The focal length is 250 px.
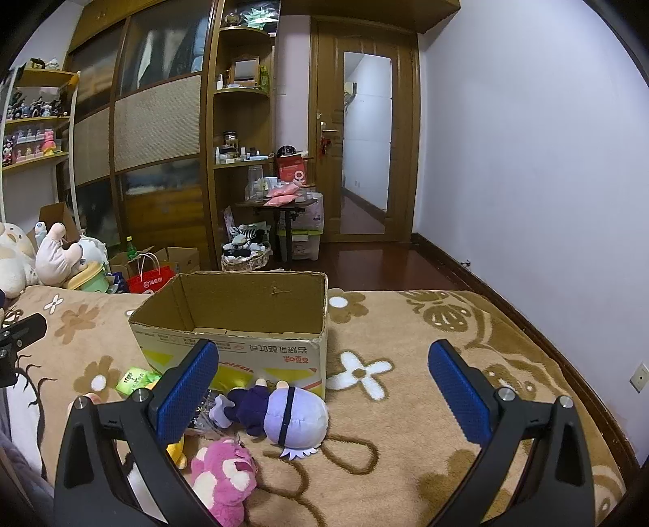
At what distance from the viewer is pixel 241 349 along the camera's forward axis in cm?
23.2

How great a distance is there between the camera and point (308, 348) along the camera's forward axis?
0.23 m

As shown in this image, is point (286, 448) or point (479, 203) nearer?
point (286, 448)

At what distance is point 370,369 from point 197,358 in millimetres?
282

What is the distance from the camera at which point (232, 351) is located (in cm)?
23.3

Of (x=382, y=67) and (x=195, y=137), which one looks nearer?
(x=195, y=137)

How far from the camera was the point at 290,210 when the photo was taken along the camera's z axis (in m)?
1.30

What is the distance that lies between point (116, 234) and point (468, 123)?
2.50 m

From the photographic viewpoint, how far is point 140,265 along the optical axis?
3.123 feet

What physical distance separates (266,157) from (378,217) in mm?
1109

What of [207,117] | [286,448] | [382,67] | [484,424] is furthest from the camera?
[382,67]

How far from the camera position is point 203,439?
213 millimetres

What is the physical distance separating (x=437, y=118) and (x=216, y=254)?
186.0cm

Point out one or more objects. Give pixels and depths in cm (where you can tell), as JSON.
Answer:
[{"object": "pink bear plush", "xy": [225, 478]}, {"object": "purple-haired doll", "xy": [276, 413], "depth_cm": 21.2}, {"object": "green tissue pack", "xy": [135, 379], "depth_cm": 24.2}]

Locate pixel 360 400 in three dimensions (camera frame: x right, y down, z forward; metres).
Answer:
(0.045, 0.161, 0.276)

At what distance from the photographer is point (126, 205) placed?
4.031 feet

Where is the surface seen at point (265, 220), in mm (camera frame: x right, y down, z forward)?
(-381, -319, 1592)

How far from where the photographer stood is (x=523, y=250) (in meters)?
0.95
